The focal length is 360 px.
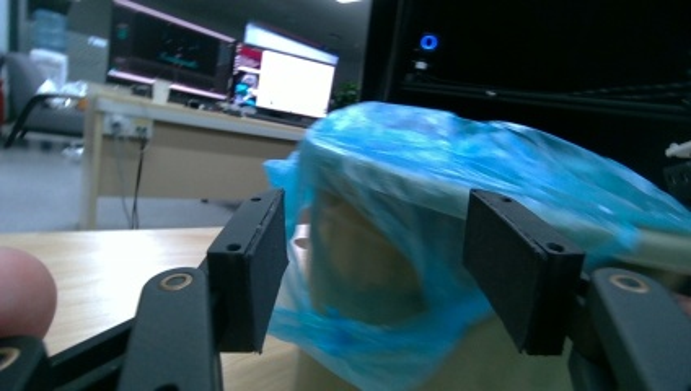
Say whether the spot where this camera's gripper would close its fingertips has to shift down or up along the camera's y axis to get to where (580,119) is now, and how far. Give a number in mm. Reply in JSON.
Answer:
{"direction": "up", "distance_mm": 251}

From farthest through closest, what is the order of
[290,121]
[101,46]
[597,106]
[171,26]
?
[101,46]
[290,121]
[171,26]
[597,106]

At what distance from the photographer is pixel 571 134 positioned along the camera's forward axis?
1.149 m

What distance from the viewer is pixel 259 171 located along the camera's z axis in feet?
6.161

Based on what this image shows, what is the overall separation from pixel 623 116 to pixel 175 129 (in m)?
1.637

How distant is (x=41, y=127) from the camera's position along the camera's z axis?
119.79 inches

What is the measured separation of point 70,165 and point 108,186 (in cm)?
201.2

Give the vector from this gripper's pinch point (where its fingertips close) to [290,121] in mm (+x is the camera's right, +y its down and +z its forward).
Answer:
(-347, -470, 2093)

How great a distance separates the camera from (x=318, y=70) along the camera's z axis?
227.3 centimetres

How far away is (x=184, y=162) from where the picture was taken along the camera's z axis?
1611 millimetres

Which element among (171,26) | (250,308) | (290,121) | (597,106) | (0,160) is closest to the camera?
(250,308)

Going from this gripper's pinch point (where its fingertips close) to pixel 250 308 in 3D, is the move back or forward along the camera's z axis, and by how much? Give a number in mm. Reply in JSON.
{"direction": "back", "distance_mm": 31}

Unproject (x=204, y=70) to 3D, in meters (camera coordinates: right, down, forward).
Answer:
(-0.789, -0.701, 1.978)

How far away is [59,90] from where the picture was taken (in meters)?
3.181

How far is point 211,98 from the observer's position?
204.6 centimetres

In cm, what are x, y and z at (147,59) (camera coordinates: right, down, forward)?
(-98.9, -68.2, 175.7)

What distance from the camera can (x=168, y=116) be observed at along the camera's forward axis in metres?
1.501

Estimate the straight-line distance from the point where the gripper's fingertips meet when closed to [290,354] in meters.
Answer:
0.253

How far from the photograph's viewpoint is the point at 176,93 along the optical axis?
74.76 inches

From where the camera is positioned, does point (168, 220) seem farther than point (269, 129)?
Yes

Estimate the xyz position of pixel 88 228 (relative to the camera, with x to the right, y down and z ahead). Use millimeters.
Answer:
(-1109, 144, 1518)

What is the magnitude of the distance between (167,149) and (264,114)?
808mm

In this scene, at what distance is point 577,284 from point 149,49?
2101mm

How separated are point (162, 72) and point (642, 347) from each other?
83.95 inches

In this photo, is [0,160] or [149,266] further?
[0,160]

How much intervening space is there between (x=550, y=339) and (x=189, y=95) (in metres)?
2.167

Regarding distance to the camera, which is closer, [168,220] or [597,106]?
[597,106]
